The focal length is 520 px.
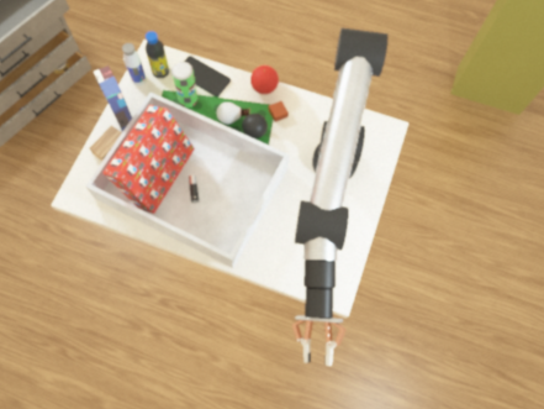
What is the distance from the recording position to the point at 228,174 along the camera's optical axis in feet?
4.356

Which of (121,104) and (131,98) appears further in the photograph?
(131,98)

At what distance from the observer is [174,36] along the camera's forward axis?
2.467 meters

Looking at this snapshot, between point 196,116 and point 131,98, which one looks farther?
point 131,98

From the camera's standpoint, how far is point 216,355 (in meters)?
1.914

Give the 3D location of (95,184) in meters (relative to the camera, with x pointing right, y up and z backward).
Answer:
(-0.432, 0.048, -1.248)

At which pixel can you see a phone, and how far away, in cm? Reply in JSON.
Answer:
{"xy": [207, 77], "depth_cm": 143.3}

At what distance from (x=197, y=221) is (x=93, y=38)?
158.7 cm

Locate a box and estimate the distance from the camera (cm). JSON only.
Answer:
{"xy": [151, 158], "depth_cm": 119.9}

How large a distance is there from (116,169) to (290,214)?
43.4 centimetres

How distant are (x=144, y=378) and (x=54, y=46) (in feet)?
4.890

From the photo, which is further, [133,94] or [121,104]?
[133,94]

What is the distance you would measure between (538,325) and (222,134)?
1.470 m

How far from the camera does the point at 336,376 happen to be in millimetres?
1901

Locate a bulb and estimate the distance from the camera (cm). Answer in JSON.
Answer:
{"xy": [231, 113], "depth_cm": 134.3}

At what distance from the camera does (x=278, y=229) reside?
4.195 feet

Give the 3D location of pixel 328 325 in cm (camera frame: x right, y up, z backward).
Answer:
(11.0, -23.6, -100.7)

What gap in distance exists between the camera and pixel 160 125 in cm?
119.9

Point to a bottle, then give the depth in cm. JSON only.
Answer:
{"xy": [133, 64], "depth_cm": 134.2}

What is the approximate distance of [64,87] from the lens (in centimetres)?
229.1

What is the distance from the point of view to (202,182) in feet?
4.322
